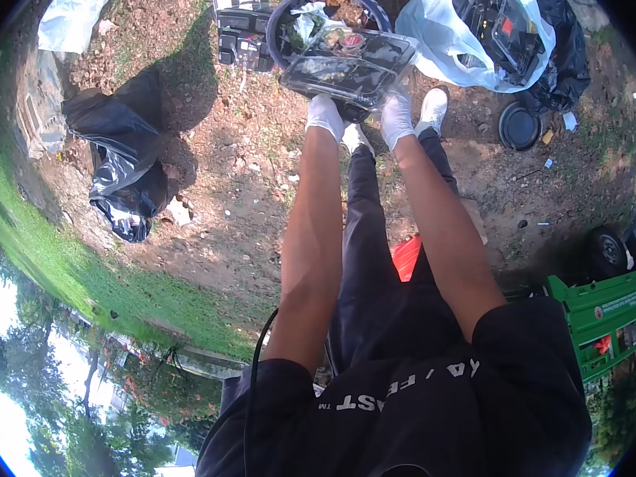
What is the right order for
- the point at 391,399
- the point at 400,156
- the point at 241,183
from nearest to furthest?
the point at 391,399 < the point at 400,156 < the point at 241,183

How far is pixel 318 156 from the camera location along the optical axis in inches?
14.20

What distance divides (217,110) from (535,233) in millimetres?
2205

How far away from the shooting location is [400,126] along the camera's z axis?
14.75 inches

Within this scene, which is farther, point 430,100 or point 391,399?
point 430,100

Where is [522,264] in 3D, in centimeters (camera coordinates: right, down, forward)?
(168.6, 19.6, 147.4)

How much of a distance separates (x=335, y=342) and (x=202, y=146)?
131.5cm

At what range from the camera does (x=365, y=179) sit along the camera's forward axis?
0.868m

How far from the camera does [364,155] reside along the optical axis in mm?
985

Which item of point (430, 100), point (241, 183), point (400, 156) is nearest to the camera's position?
point (400, 156)

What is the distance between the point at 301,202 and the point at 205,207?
61.78 inches

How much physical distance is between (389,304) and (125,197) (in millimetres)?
1472

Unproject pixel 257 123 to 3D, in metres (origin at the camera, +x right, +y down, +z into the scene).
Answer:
(-0.302, -0.587, 1.115)

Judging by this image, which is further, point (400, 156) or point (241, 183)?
point (241, 183)

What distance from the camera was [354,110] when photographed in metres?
0.411

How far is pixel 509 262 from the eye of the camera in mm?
1499

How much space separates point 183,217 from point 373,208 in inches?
65.16

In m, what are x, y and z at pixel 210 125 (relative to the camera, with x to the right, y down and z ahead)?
(-0.591, -0.630, 1.160)

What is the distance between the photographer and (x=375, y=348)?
1.356 feet

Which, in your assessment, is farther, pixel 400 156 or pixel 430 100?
pixel 430 100

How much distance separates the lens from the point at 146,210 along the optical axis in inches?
47.42

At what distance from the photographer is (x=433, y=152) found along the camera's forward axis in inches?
31.01

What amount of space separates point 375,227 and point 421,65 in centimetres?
74.0
